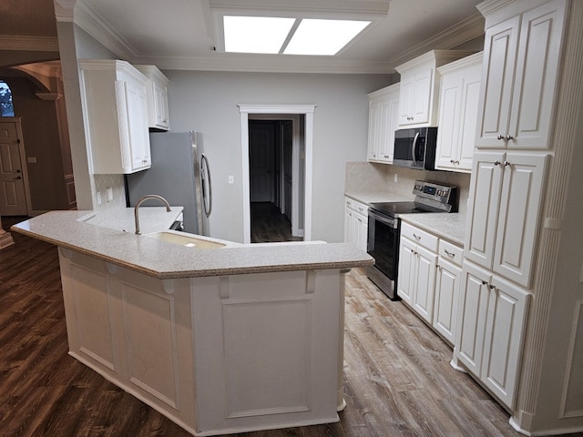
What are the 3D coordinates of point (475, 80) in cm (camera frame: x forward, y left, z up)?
(291, -140, 105)

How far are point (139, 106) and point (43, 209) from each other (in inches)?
207

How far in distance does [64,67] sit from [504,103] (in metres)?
3.00

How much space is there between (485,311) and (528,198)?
75cm

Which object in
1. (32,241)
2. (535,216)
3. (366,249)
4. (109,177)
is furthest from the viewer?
(32,241)

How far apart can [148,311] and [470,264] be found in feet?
6.45

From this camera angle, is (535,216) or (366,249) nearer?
(535,216)

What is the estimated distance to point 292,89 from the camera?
495cm

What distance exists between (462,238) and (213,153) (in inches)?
130

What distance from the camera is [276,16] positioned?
2695 mm

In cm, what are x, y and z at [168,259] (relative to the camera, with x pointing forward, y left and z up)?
(183, 59, -19)

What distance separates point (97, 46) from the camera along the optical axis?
3.36 meters

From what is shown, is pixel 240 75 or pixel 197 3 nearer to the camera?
pixel 197 3

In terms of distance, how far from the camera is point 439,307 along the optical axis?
9.95ft

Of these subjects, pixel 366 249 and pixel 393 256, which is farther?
pixel 366 249

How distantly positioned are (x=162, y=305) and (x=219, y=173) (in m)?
3.24

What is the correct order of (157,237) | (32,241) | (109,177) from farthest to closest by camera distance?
(32,241), (109,177), (157,237)

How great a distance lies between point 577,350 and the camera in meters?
1.99

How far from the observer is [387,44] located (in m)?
4.09

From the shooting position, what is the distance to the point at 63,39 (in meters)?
2.82

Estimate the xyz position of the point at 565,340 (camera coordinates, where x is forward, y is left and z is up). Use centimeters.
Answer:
(197, -140, -62)

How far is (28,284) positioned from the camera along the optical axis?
414cm

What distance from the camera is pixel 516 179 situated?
80.0 inches
